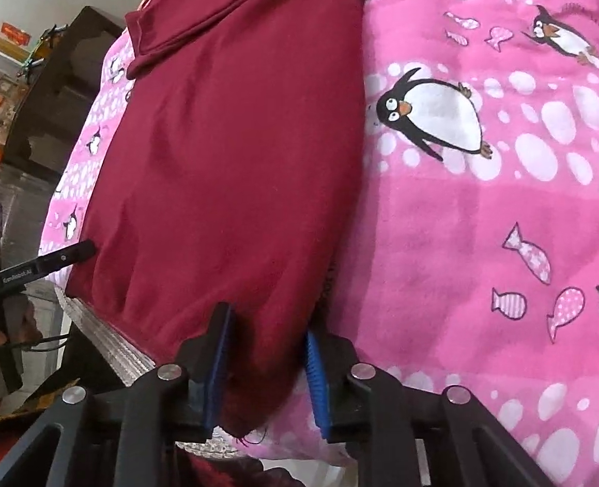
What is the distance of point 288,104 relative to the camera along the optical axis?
16.1 cm

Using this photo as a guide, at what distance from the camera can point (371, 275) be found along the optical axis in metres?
0.115

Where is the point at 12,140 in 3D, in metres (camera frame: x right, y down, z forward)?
(-1.709, -0.608, 1.254)

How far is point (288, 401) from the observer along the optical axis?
0.368ft

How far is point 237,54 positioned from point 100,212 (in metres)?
0.224

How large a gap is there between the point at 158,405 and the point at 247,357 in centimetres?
4.9

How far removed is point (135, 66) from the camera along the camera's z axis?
34.2cm

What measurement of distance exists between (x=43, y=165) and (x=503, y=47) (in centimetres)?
255.9

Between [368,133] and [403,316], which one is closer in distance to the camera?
[403,316]

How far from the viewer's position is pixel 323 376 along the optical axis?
81 millimetres

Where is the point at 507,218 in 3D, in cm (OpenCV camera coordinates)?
(7.4, -0.8, 9.6)

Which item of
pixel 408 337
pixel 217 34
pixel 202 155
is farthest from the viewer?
pixel 217 34

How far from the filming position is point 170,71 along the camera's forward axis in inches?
11.62

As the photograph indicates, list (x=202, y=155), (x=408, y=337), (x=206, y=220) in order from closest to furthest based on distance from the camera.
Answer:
1. (x=408, y=337)
2. (x=206, y=220)
3. (x=202, y=155)

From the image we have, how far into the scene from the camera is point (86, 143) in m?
0.415

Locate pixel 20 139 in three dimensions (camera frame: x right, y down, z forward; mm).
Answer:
(-1611, -596, 1247)

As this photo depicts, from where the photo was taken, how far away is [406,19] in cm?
13.9

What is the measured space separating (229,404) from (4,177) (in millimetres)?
2677

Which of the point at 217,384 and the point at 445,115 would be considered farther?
the point at 445,115

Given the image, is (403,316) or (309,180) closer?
(403,316)

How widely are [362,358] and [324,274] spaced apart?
34 millimetres

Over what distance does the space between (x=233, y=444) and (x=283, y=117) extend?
16.4cm

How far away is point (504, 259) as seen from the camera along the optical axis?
94 mm
